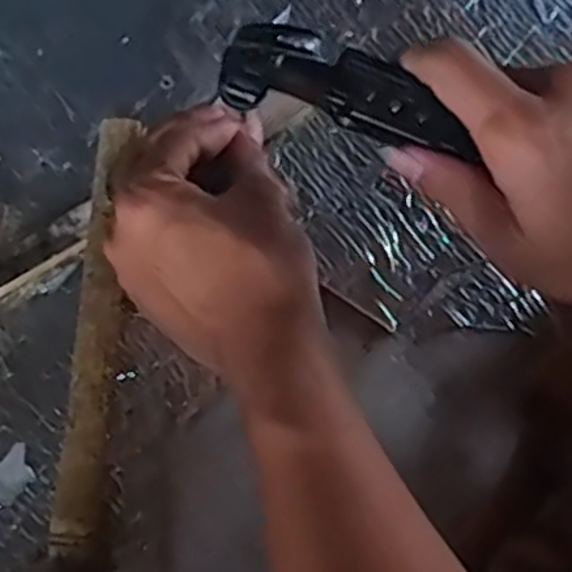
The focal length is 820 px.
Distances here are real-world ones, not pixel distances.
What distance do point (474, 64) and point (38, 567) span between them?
270 mm

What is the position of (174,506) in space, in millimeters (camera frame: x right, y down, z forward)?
(-51, 100, 362)

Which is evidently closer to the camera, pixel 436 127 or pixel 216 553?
pixel 436 127

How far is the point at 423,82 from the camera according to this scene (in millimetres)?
313

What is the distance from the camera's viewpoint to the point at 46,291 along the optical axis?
383 millimetres

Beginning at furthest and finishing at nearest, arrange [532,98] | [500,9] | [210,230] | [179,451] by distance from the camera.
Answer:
[500,9], [179,451], [210,230], [532,98]

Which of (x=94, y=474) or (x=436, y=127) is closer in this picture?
(x=436, y=127)

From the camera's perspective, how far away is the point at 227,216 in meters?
0.33

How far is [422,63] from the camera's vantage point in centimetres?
30.8

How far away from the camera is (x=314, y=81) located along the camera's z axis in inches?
12.37

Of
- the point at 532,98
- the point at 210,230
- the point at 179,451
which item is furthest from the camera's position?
the point at 179,451

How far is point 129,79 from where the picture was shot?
1.333 ft

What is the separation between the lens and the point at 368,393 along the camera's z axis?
1.232ft

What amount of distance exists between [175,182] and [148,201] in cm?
1.6

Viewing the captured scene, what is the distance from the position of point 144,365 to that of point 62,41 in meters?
0.17

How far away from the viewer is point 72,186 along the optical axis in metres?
0.40

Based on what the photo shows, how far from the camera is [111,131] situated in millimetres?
391

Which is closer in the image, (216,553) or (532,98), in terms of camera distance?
(532,98)

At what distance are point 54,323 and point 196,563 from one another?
0.13m

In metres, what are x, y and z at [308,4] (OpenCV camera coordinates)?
(0.011, -0.141, 0.422)

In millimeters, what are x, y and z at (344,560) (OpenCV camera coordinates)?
(18, 85, 248)

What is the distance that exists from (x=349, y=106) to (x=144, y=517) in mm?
197
